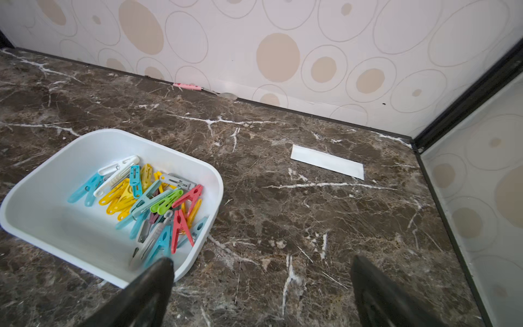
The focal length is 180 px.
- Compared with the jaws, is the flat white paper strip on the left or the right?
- right
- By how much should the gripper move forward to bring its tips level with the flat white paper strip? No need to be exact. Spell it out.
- twenty-nine centimetres
